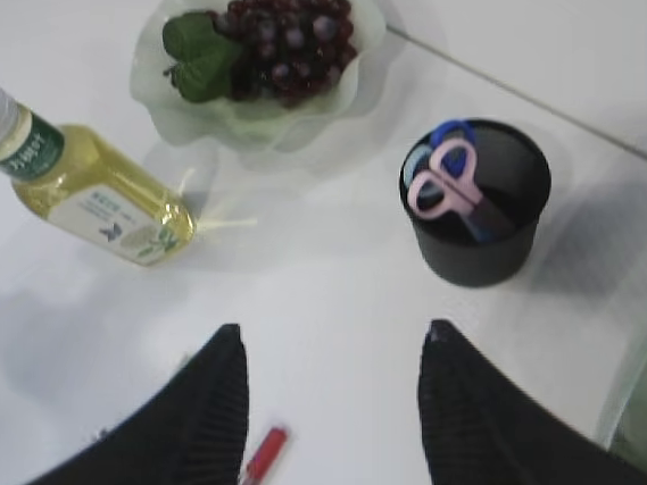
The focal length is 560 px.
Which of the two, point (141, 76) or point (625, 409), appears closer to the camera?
point (625, 409)

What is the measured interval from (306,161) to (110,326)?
0.681 ft

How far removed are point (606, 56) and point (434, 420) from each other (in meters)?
0.415

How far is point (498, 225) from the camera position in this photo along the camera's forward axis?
0.323 m

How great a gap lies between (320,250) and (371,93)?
0.145m

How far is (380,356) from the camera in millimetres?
394

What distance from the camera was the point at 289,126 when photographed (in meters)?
0.409

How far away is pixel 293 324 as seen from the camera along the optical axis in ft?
1.375

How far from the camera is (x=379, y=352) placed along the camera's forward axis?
395 millimetres

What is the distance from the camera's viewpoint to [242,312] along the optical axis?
433mm

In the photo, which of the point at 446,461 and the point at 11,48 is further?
the point at 11,48

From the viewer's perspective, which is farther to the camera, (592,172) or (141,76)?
(141,76)

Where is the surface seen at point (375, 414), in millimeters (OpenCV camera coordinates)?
(35, 116, 383)

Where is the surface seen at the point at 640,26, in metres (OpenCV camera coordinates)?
(0.246, -0.168, 0.425)

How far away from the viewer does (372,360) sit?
1.294ft

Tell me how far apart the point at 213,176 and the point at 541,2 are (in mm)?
313

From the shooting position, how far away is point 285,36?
0.439 metres
